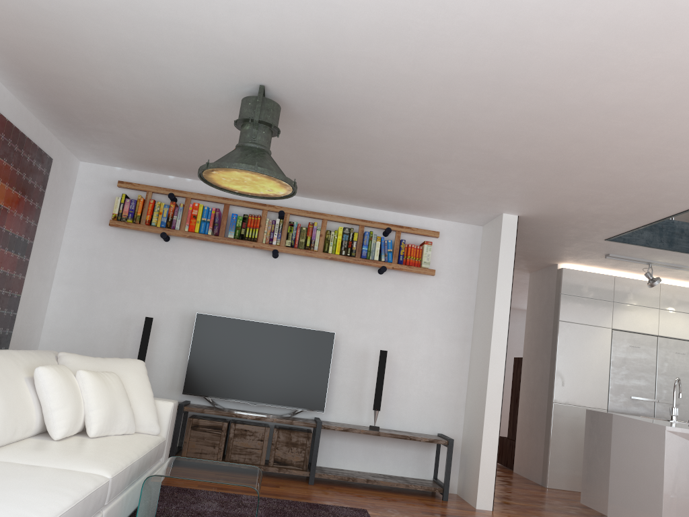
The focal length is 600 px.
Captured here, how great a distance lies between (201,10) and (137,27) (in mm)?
446

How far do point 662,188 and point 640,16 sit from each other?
7.06 ft

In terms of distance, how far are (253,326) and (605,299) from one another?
4152 mm

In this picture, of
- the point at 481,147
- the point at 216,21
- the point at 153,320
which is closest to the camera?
the point at 216,21

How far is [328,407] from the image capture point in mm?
5398

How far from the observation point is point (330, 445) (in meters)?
5.34

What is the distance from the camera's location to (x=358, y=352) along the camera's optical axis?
5.51m

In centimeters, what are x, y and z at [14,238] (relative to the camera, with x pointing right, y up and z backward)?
(-245, 15, -443)

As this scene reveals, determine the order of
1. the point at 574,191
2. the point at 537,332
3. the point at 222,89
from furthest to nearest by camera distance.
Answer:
1. the point at 537,332
2. the point at 574,191
3. the point at 222,89

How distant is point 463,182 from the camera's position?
4.65 m

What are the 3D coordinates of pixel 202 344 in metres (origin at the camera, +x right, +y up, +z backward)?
(-1.24, -0.75, -5.18)

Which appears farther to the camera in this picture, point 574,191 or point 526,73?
point 574,191

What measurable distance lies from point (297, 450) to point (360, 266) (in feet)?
5.75

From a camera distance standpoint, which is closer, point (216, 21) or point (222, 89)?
point (216, 21)

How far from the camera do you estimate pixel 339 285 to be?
559 centimetres

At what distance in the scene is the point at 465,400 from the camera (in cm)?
554

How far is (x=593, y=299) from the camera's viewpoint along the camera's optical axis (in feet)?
22.5

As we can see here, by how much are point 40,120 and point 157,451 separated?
269cm

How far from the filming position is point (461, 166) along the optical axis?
430cm

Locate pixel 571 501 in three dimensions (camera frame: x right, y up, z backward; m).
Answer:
(2.22, -2.37, -5.82)

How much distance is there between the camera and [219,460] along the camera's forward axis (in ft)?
16.1

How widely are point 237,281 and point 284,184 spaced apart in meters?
2.28
